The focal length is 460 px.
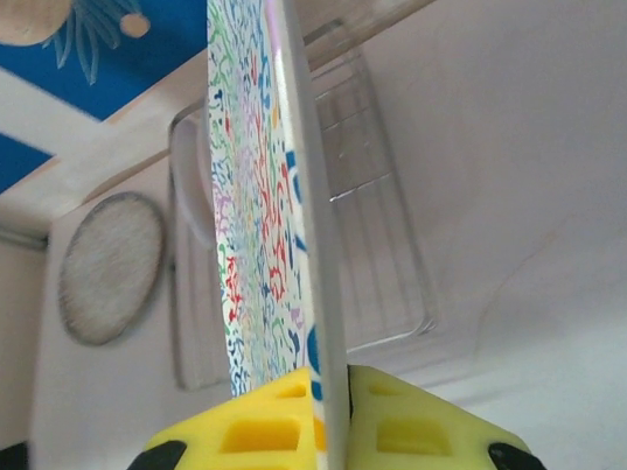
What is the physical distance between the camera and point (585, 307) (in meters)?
0.428

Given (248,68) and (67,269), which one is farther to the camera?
(67,269)

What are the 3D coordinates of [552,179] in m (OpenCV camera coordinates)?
(0.256, -0.060, 0.477)

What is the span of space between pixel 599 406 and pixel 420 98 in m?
0.402

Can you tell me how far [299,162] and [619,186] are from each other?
0.487m

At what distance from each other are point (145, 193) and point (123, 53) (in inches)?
10.63

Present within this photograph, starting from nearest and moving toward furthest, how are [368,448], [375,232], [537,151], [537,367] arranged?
[368,448]
[537,367]
[537,151]
[375,232]

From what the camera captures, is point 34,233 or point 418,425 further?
point 34,233

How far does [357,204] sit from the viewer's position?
58.3cm

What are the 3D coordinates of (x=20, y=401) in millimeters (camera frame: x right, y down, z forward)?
(-551, 314, 883)

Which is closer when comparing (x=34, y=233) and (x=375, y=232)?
(x=375, y=232)

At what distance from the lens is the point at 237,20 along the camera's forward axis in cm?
15.3

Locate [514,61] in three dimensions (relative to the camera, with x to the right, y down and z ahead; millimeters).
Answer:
(243, -210, 539)

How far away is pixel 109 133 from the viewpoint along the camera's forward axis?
0.789 meters

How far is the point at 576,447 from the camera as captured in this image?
1.318 ft

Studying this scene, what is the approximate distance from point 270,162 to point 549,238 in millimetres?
417

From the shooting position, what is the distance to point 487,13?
1.897 ft

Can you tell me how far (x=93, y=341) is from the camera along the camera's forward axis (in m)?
0.774

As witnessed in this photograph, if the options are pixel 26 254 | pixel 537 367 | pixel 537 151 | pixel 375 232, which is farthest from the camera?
pixel 26 254

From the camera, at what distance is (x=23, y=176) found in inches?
33.50

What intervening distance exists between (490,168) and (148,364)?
0.570 metres

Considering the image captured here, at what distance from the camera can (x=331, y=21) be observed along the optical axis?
2.155 feet

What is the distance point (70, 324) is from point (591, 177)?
2.718 feet
